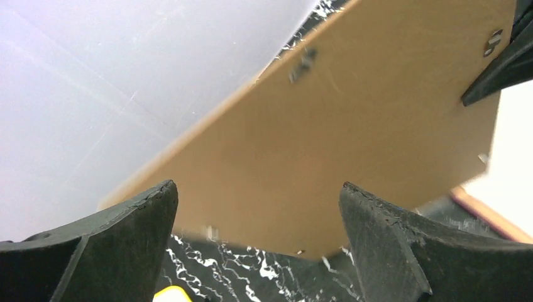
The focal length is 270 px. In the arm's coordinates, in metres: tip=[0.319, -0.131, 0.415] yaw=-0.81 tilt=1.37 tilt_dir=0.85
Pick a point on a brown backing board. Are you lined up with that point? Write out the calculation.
Brown backing board: pixel (369, 125)
Going straight down, the gripper lands at: (350, 258)
Error right in the image ≈ 0.065 m
Error up in the image ≈ 0.067 m
Image right, in the arm's axes = (cos(yaw), sin(yaw)) = (cos(-0.81), sin(-0.81)) = (0.689, -0.724)
Image up, in the arm's axes = (-sin(yaw), cos(yaw)) = (0.724, 0.689)
Move = error right × image right + error up × image up = 0.065 × (0.689, -0.724) + 0.067 × (0.724, 0.689) = (0.093, -0.001) m
Goal = tip + move = (0.319, -0.131) + (0.093, -0.001) = (0.412, -0.132) m
Distance to move = √(0.093² + (-0.001)²) = 0.093 m
Lined up (within 0.02 m)? 0.093 ≥ 0.02, so no
